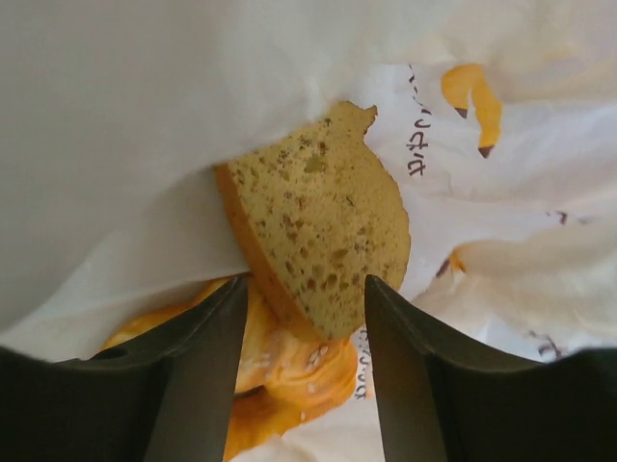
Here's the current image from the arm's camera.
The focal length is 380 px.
How far is pixel (478, 367) from where the picture was taken?
A: 3.8 cm
B: 2.3 cm
C: 1.4 cm
D: 6.2 cm
D

Find the depth of the golden pastry at (289, 375).
A: 17.1 cm
B: 11.2 cm
A

How far off is pixel (274, 312) from whoever took this picture?
A: 9.3 cm
B: 17.0 cm
C: 31.2 cm
B

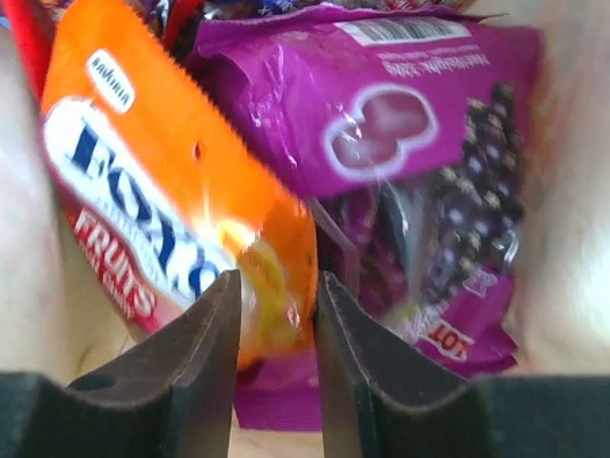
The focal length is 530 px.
How far is pixel (433, 69) from where the picture was taken?
A: 126.7 cm
B: 34.6 cm
C: 66.2 cm
D: 18.1 cm
D

Find the depth of the purple snack packet at (391, 115).
A: 12.1 cm
B: 17.0 cm
B

How far off is the orange snack packet at (160, 197) from whoever took this picture?
A: 35.3 cm
B: 16.8 cm
B

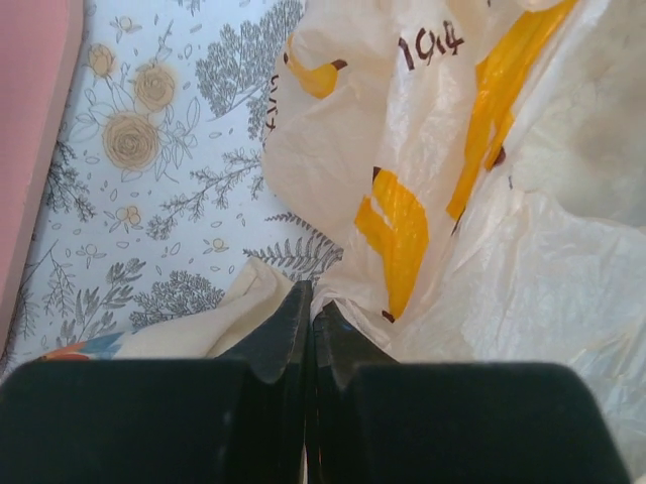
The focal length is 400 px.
How far is pixel (175, 45) from where the picture was taken?
A: 43.3 cm
B: 26.2 cm
B

Find the depth of pixel (256, 109).
A: 27.0 cm
B: 8.5 cm
C: 18.4 cm
D: 12.5 cm
A

How far off is the cream canvas tote at (228, 313) from whoever took this picture?
A: 38.5 cm
B: 23.0 cm
C: 64.3 cm
D: 13.8 cm
B

